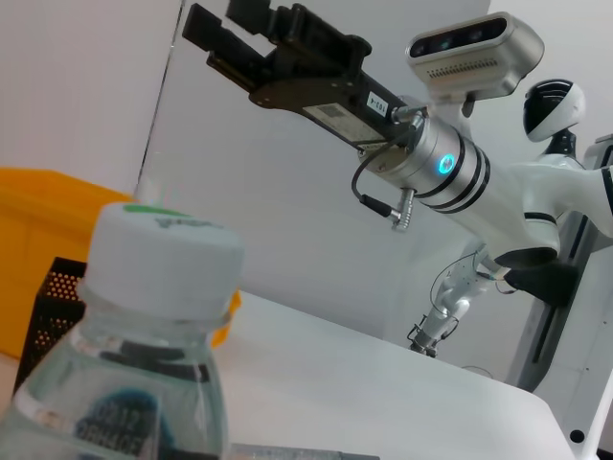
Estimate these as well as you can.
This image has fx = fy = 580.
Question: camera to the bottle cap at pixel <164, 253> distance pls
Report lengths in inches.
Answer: 4.4 inches

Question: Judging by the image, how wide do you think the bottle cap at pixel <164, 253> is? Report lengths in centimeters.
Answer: 3.1 centimeters

